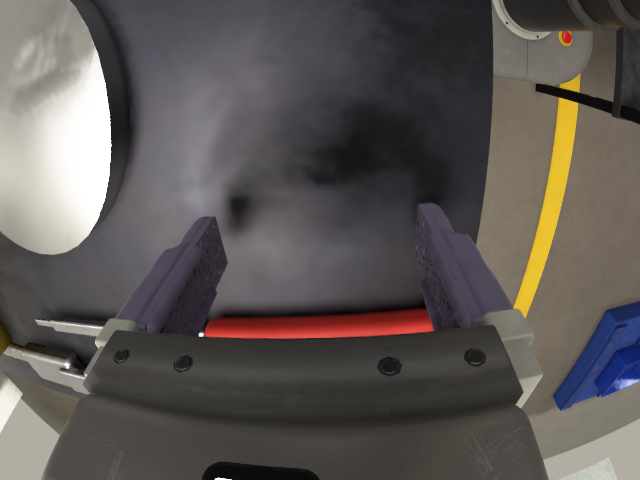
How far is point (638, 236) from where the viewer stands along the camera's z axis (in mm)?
1084

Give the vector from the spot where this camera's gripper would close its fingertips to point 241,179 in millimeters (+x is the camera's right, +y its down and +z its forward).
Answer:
(-38, -28, 4)

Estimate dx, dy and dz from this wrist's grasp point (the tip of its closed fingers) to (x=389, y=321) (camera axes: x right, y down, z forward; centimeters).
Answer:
(4.3, 5.1, 3.3)

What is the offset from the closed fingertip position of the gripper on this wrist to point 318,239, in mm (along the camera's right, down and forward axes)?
(1, 2, 21)

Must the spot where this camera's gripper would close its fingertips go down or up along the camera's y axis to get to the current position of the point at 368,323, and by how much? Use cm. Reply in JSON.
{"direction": "down", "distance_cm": 5.2}

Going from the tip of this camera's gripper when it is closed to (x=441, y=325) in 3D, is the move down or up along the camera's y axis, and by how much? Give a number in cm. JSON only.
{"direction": "down", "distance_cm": 3.3}

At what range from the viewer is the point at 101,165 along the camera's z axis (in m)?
0.135

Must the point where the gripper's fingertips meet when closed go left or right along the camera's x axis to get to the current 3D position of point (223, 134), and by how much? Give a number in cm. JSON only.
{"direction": "left", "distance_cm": 4.5}

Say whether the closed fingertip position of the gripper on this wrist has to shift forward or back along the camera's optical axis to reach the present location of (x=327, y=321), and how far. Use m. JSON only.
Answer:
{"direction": "forward", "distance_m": 0.038}

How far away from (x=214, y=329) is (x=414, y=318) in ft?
0.410

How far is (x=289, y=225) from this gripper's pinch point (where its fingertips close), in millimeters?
23

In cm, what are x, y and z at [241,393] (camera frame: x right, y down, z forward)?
(-1.5, 2.9, 5.6)

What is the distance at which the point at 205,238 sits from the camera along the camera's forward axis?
0.137m

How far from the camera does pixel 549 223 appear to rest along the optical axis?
108.0 cm

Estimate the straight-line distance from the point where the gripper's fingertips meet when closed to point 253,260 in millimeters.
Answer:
49

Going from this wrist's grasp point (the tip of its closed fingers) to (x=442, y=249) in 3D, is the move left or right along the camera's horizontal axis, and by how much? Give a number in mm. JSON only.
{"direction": "right", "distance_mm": 45}

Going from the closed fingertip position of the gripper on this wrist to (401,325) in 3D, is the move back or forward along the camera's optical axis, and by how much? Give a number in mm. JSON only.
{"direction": "forward", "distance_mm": 30}

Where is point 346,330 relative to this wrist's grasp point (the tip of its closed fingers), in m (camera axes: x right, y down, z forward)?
(0.017, 0.056, 0.033)
